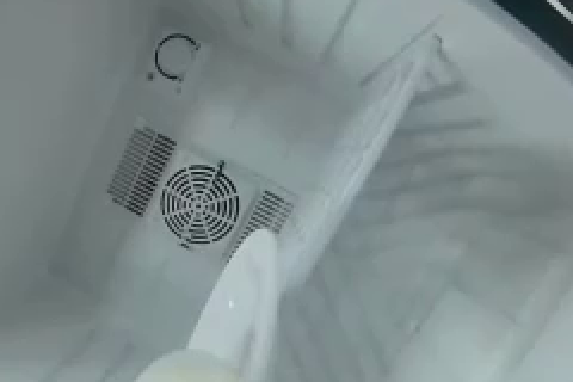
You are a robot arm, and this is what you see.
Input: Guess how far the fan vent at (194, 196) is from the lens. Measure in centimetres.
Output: 35.5
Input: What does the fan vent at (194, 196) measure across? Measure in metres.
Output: 0.081
